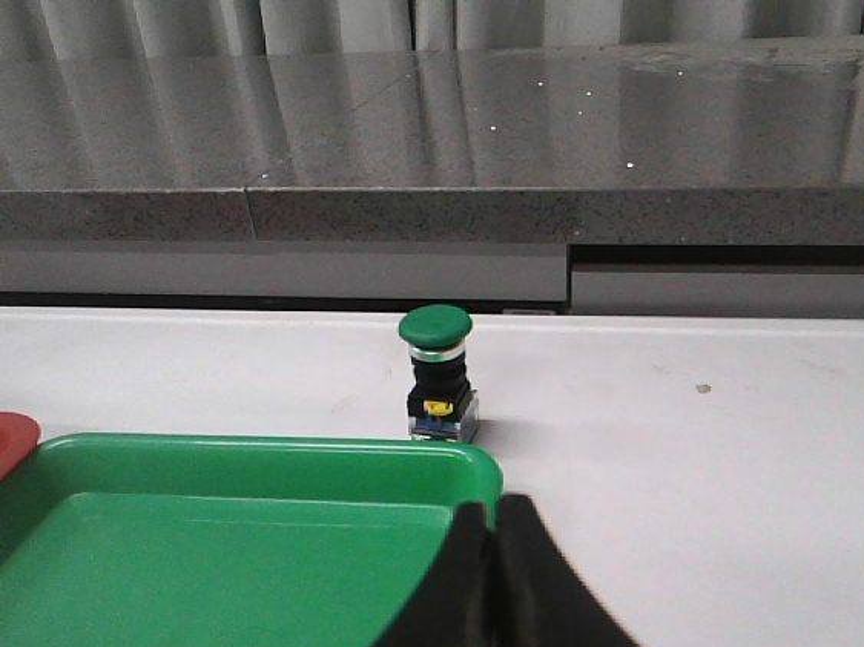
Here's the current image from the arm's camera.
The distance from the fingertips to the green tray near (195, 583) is 27.1 cm.
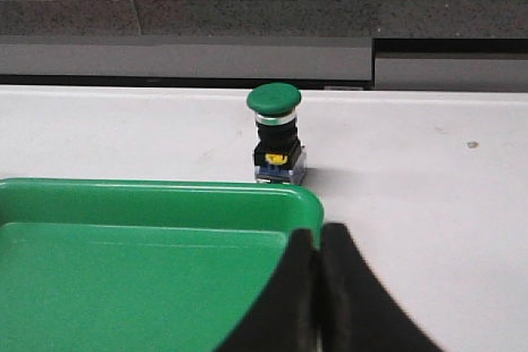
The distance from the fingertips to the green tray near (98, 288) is 27.1 cm.
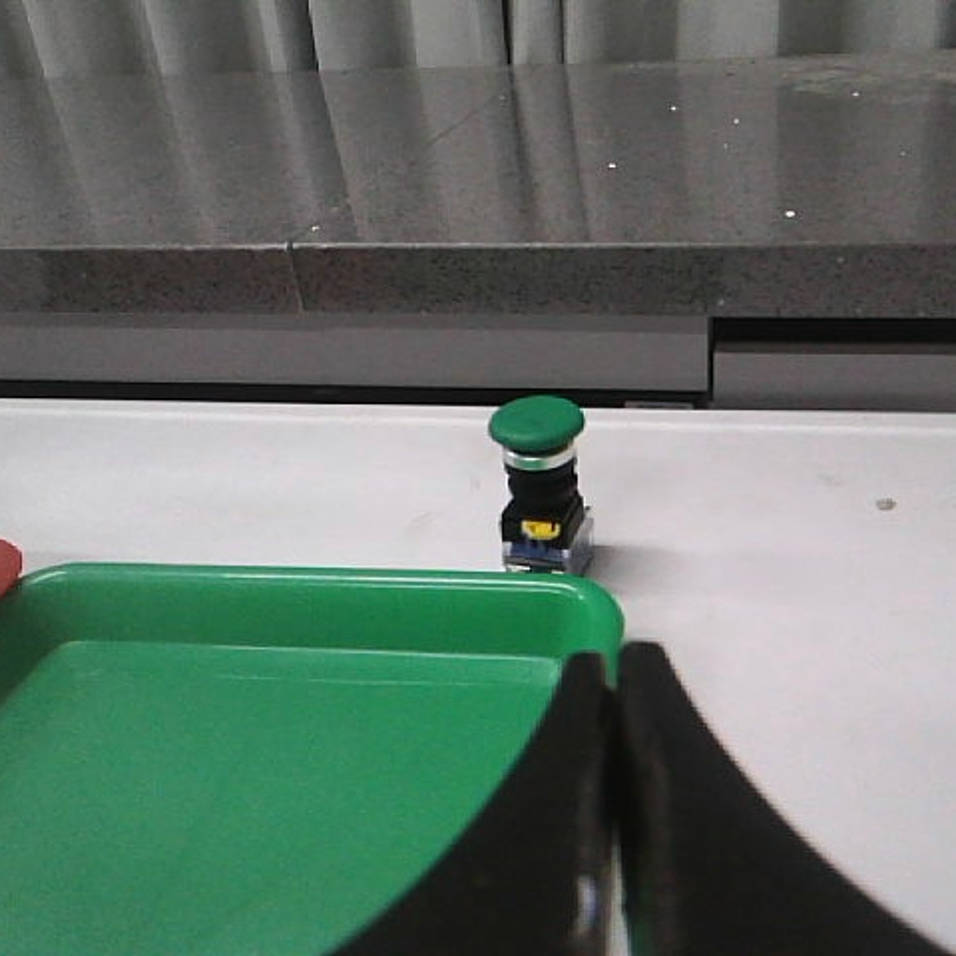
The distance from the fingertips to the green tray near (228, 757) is 27.0 cm.
